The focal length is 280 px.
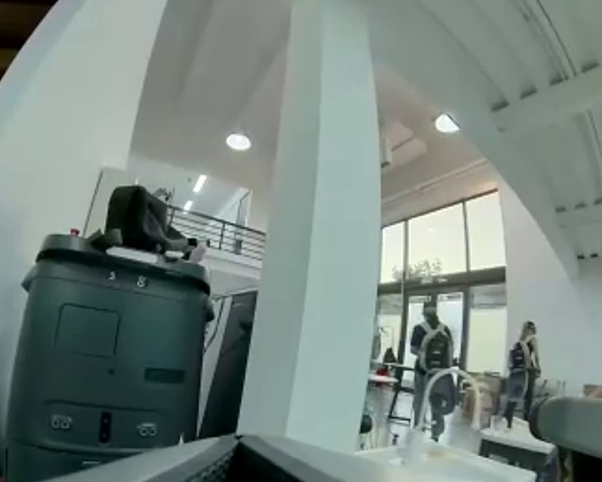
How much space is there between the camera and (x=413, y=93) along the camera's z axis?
16.673 ft

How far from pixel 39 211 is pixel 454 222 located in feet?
22.637

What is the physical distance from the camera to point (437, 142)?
19.487ft

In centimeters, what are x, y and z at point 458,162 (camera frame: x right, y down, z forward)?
(350.4, -180.4, 620.1)

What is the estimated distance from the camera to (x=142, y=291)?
655mm

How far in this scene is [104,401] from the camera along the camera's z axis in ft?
1.685

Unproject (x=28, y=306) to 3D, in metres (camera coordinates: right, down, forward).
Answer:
(-0.703, 0.138, 0.501)

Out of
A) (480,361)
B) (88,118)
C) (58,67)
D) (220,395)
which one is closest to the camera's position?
(58,67)

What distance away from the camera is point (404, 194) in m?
6.819

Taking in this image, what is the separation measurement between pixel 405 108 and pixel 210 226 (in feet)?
15.927

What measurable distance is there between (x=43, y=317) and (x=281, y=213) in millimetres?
689

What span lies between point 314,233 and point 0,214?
2.726 feet

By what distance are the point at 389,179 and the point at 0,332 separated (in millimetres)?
7251

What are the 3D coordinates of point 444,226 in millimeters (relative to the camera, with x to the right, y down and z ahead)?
(3217, -407, 6283)

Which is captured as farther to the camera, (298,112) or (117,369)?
(298,112)

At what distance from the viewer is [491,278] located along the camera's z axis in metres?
5.161

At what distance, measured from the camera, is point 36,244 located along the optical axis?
0.777 m

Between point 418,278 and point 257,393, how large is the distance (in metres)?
6.380

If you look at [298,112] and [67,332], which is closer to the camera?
[67,332]

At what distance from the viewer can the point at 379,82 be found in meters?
4.947

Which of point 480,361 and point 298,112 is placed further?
point 480,361

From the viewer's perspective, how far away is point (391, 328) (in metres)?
6.211

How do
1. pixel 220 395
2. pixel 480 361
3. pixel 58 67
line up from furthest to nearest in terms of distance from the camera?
pixel 480 361, pixel 220 395, pixel 58 67
